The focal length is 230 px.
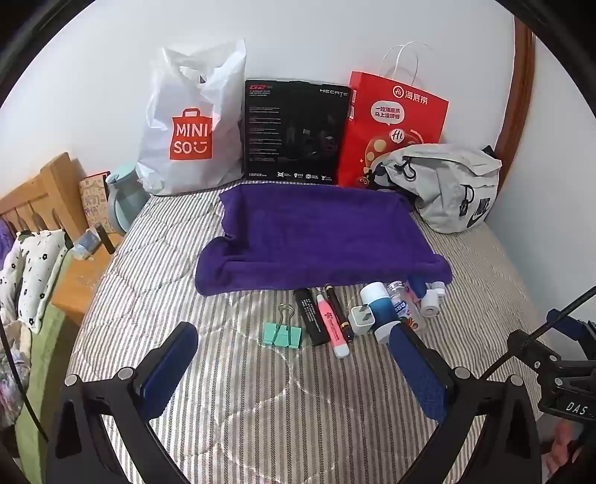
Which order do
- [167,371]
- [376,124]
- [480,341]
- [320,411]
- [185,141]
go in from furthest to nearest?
1. [376,124]
2. [185,141]
3. [480,341]
4. [320,411]
5. [167,371]

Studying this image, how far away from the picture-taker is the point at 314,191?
0.43 m

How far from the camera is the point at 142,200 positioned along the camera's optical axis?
456 mm

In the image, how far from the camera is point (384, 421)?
0.19 meters

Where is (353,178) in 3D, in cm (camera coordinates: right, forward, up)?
(13.2, 48.1, 17.9)

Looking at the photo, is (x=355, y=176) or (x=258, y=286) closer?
(x=258, y=286)

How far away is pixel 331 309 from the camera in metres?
0.28

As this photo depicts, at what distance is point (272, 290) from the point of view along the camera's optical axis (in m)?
0.31

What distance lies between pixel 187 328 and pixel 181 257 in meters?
0.28

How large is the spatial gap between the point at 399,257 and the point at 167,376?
0.37 m

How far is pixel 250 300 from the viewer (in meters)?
0.29

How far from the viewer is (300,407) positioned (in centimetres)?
20.3

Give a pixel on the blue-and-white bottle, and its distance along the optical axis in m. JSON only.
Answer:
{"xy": [381, 311], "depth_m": 0.258}

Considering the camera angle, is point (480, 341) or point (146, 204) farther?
point (146, 204)

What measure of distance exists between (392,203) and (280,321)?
33.3cm

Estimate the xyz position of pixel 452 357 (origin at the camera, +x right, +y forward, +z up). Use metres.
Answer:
(0.219, 0.239, -0.138)

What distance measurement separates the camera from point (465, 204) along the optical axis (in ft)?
1.19

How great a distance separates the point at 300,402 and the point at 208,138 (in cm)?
43.3
